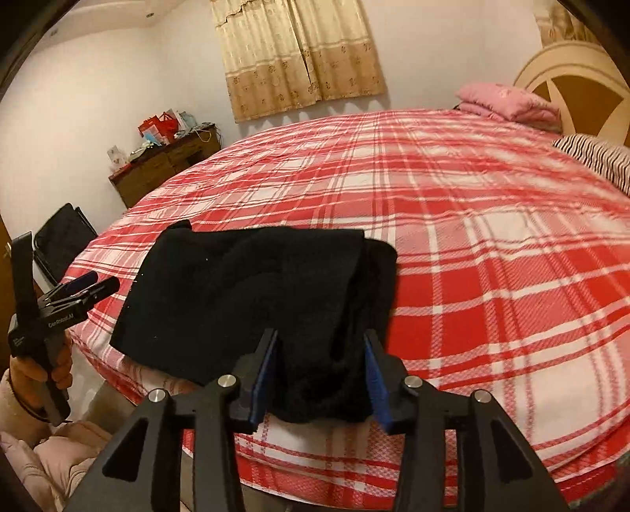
Query: When you look at this picture and think about how far things are from the camera, which would you say is nearer, the surface at x=331, y=193 or the red plaid bedspread seen at x=492, y=244? Tell me briefly.
Result: That's the red plaid bedspread seen at x=492, y=244.
Query: What's the depth of the black pants seen at x=252, y=299 in this frame? Tell me briefly.
Result: It's about 16.0 cm away.
Query: I need to know which of the surface at x=354, y=194 and the surface at x=488, y=223 is farther from the camera. Tell me briefly.
Result: The surface at x=354, y=194 is farther.
Query: Between the surface at x=395, y=279 and the surface at x=297, y=67, which is nearer the lens? Tell me briefly.
Result: The surface at x=395, y=279 is closer.
Query: Which object lies further away from the lens, the surface at x=196, y=160 or the surface at x=404, y=80? Tell me briefly.
Result: The surface at x=196, y=160, it's more distant.
Query: what's the real distance the black pants seen at x=252, y=299 to the surface at x=331, y=193
Tell me briefly.
Result: Roughly 21.9 cm in a straight line.
Query: Work out how far the red plaid bedspread seen at x=492, y=244 is from the surface at x=488, y=223. Tell me briefly.
Result: Straight line: 3.3 cm.
